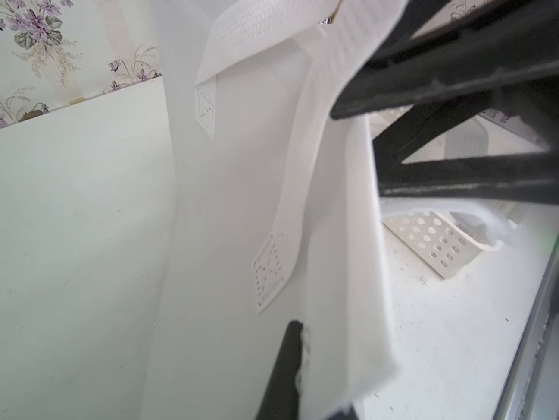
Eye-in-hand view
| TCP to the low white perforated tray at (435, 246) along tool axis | 8.2 in |
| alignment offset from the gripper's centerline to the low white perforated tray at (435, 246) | 6.0 in to the right, 5.7 in down |
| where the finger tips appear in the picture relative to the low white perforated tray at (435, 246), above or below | below |
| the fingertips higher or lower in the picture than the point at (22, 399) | higher |
